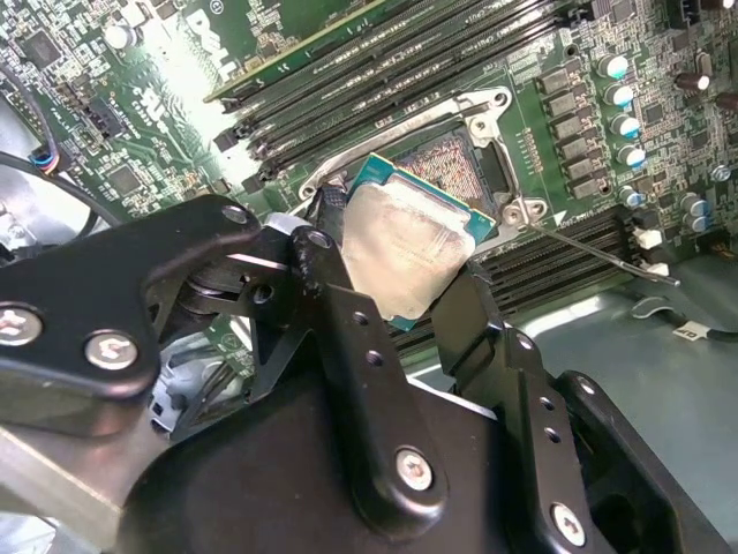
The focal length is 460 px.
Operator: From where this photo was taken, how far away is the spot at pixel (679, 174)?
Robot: 21.1 cm
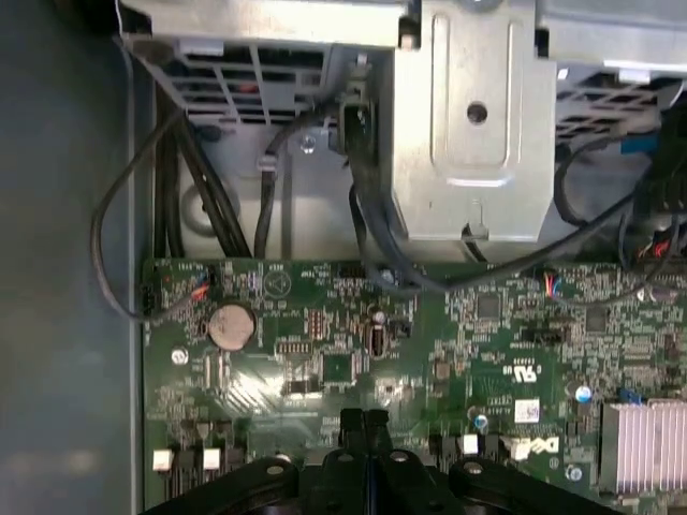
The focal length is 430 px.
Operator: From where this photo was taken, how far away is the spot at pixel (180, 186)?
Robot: 20.5 cm
